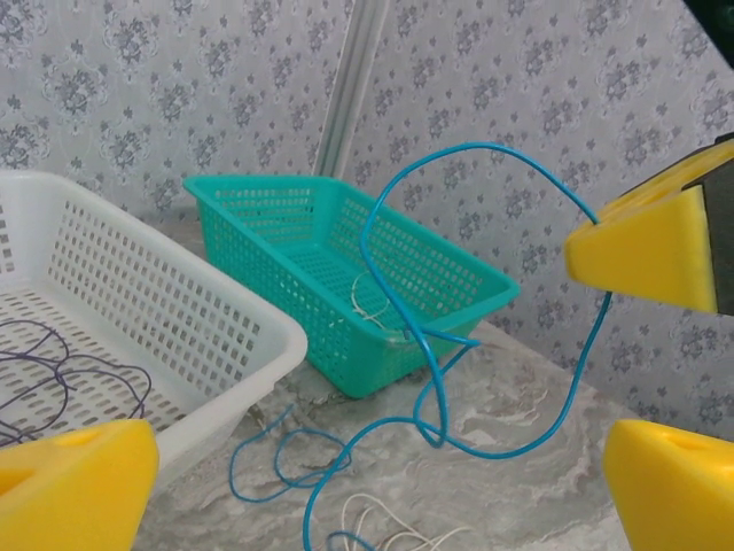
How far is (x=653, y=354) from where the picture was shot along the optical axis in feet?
1.968

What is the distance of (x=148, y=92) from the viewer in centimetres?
55.9

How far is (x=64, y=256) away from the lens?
423 millimetres

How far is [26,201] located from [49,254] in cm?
5.2

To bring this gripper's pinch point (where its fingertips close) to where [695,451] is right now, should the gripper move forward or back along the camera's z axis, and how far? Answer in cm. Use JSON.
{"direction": "back", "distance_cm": 1.8}

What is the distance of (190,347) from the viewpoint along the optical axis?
366 millimetres

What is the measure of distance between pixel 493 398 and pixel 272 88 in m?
0.555

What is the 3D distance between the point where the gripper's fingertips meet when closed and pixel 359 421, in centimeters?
33.3

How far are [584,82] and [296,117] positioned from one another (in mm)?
445

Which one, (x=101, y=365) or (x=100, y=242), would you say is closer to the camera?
(x=101, y=365)

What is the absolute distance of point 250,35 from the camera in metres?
0.626

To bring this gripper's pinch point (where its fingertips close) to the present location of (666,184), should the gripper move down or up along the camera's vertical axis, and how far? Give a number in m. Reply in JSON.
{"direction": "up", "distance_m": 0.064}

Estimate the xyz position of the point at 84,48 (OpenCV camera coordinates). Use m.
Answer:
(-0.316, -0.249, 0.487)

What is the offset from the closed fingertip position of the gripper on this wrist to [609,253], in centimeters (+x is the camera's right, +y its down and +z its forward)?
(7.1, -4.2, 4.4)

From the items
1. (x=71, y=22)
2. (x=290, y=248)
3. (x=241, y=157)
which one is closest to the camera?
(x=71, y=22)

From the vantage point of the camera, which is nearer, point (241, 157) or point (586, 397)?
point (586, 397)

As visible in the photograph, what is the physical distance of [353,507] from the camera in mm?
332

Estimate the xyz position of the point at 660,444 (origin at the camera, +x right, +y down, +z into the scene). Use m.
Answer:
(0.050, 0.029, 0.077)

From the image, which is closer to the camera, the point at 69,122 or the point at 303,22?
the point at 69,122

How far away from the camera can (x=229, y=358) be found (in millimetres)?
350

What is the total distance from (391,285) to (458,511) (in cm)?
33.3

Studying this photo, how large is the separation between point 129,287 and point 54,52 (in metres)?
0.284

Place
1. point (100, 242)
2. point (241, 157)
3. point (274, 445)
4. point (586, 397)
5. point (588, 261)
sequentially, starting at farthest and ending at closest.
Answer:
point (241, 157), point (586, 397), point (100, 242), point (274, 445), point (588, 261)

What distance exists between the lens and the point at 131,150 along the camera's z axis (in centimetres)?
57.9

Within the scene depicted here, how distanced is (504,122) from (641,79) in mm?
179

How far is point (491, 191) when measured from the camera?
27.40 inches

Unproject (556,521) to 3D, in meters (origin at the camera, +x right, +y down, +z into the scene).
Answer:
(0.155, 0.207, 0.375)
